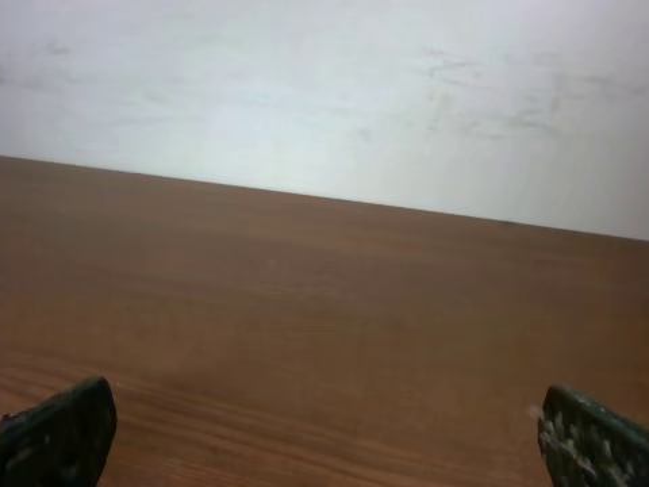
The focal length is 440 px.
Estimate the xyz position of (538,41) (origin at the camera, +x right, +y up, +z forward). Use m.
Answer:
(0.246, 0.232, 0.495)

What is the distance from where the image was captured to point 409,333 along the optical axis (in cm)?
38.5

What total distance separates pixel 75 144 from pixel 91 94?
94 millimetres

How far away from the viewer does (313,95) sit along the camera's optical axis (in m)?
0.58

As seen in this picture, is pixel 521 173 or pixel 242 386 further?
pixel 521 173

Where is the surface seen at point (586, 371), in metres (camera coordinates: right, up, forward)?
(0.214, -0.104, 0.352)

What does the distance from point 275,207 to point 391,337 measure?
289mm

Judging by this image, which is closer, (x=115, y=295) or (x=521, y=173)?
(x=115, y=295)

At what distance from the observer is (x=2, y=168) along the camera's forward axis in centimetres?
68.6

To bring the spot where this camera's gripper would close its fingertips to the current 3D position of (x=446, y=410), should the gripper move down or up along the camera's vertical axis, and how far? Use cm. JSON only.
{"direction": "down", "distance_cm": 8.5}

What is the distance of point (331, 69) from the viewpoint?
0.56 m

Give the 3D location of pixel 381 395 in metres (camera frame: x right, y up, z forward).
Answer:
(0.042, -0.112, 0.322)

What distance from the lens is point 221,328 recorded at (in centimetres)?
38.0

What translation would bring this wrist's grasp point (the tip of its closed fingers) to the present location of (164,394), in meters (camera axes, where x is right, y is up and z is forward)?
(-0.116, -0.073, 0.221)

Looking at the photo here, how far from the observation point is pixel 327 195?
25.41 inches

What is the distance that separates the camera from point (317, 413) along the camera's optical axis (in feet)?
1.00

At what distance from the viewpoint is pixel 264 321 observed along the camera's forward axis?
0.39 m

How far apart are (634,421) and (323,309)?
25.5 centimetres

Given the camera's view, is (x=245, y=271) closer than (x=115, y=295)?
No

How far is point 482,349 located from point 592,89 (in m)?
0.35

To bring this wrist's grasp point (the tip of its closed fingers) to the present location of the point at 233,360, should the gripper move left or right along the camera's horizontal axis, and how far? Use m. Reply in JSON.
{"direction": "left", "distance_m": 0.073}

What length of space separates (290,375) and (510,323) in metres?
0.21

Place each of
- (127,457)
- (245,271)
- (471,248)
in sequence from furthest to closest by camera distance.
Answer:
1. (471,248)
2. (245,271)
3. (127,457)

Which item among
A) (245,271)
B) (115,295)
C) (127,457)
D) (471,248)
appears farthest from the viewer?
(471,248)

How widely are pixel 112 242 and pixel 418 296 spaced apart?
34.3 cm

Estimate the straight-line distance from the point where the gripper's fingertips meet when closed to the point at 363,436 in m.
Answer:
0.22

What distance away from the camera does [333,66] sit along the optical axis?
559 millimetres
